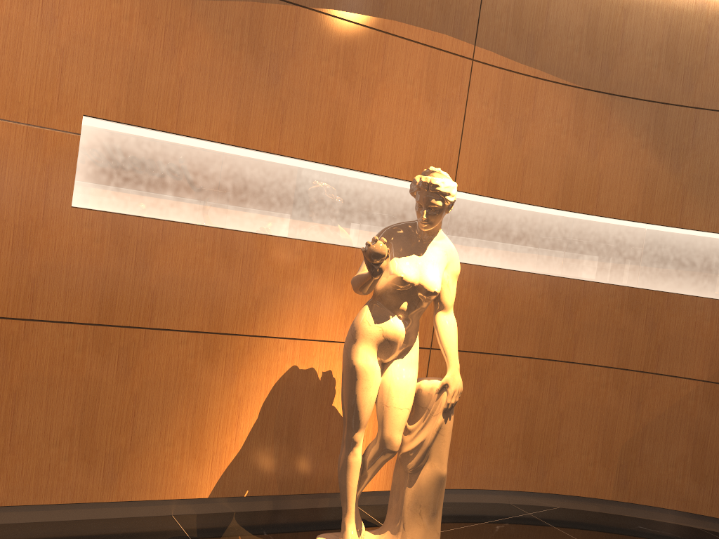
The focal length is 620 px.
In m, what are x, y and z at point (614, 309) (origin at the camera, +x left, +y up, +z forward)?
(-1.59, -0.25, 3.87)

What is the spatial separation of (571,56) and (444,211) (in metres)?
1.71

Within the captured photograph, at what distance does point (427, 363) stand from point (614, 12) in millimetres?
2408

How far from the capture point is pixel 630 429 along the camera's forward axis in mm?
3899

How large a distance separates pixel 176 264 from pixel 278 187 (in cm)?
63

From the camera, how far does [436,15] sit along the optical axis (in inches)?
134

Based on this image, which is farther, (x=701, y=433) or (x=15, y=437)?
(x=701, y=433)

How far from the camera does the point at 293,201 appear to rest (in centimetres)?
317

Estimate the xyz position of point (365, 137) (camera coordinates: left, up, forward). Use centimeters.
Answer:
(-3, 70, 330)

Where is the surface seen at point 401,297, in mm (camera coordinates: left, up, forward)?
(-185, -126, 2755)

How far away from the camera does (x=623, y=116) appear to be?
3.82 meters

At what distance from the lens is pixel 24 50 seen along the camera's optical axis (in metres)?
2.62

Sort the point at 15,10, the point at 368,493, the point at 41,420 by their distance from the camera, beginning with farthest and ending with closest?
the point at 368,493
the point at 41,420
the point at 15,10

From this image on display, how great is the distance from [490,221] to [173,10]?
2.03 m

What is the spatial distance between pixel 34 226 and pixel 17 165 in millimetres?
264

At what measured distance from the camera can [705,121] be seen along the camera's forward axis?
12.6 ft

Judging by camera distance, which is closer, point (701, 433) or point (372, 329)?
point (372, 329)

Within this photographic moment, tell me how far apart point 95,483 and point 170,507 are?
0.40 metres

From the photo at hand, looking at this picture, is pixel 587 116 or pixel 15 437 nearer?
pixel 15 437

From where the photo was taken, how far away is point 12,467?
108 inches

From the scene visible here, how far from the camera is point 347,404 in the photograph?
9.14 feet

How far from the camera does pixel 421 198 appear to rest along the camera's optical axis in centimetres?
267

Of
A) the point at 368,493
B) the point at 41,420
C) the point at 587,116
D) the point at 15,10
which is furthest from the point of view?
the point at 587,116
